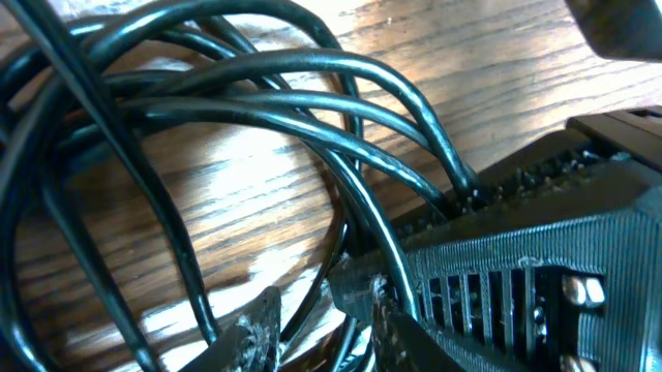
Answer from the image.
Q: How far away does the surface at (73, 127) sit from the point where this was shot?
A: Approximately 0.071 m.
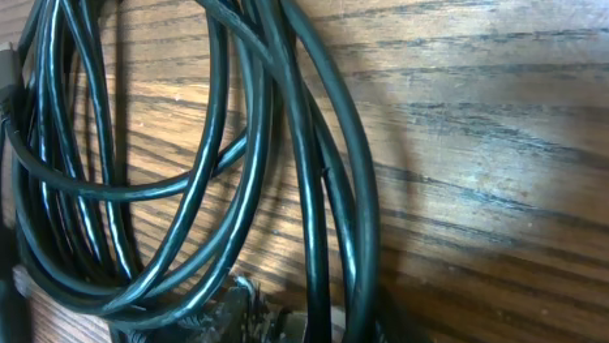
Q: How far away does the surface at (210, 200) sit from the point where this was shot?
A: Approximately 0.124 m.
